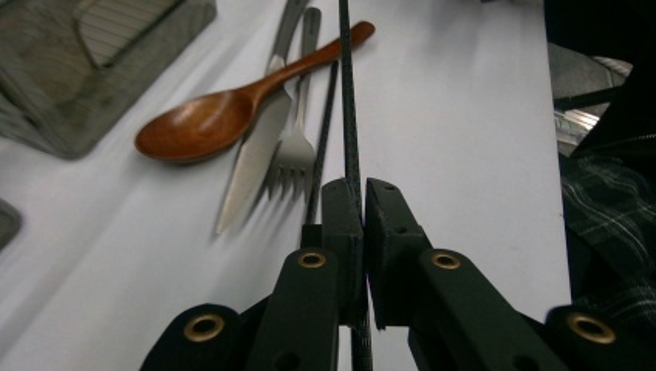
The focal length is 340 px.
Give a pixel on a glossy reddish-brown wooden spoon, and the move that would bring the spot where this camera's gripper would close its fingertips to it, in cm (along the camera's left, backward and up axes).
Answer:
(209, 119), offset (7.4, -6.8, 4.3)

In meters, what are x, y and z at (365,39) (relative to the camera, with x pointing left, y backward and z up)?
(-0.028, -0.245, 0.107)

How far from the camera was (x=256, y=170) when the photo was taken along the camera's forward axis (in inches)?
6.98

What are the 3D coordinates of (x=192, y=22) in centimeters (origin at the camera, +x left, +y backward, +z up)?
(8.8, -21.7, 10.6)

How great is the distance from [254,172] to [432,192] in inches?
4.04

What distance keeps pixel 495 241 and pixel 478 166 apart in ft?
0.169

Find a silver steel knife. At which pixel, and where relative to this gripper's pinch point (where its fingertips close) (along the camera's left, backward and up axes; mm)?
[252,166], offset (50, -65, 18)

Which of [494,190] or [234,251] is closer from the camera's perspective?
[234,251]

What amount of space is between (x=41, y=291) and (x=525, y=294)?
0.738ft

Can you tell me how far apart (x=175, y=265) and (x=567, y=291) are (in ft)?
0.655

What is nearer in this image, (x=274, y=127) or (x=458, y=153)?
(x=274, y=127)

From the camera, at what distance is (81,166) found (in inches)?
6.70

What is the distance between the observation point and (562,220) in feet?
0.662

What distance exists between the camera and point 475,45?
282 mm

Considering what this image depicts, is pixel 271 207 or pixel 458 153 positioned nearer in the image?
pixel 271 207

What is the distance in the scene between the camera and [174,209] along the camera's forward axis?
6.56 inches

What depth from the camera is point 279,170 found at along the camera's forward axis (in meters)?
0.184

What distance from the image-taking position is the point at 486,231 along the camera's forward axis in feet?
0.620

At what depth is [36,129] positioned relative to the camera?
0.151m
